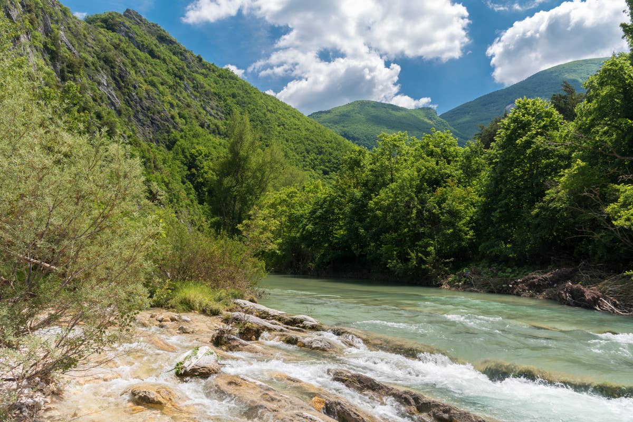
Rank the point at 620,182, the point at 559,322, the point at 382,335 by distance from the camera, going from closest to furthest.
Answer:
the point at 382,335
the point at 559,322
the point at 620,182

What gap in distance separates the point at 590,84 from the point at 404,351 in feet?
65.1

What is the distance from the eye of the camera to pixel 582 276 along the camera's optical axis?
59.4 ft

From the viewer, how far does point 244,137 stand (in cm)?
4466

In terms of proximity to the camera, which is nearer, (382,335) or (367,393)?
(367,393)

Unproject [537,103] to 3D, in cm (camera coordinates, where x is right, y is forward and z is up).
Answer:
(1469, 2438, 716)

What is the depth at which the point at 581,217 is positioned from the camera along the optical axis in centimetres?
1833

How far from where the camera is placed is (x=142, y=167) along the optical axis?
5.04m

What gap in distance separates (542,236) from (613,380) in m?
16.3

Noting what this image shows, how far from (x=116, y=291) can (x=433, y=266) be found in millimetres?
26582

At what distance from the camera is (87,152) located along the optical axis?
4.51 m

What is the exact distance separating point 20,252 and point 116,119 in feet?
247

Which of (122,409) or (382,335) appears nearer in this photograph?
(122,409)

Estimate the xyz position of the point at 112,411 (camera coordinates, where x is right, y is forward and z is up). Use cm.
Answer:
(-261, 471, -257)

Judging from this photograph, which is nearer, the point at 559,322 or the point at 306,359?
the point at 306,359

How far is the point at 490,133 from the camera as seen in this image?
1999 inches

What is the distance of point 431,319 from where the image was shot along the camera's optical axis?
1262 centimetres

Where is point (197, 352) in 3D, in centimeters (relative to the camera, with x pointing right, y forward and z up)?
(-222, 681, -262)

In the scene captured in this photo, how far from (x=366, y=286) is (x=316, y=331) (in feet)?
53.6

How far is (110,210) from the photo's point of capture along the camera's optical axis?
4562 millimetres

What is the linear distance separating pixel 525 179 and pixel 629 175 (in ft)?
24.9

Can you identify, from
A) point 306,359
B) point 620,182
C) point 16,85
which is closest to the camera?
point 16,85

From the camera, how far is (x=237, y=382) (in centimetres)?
591
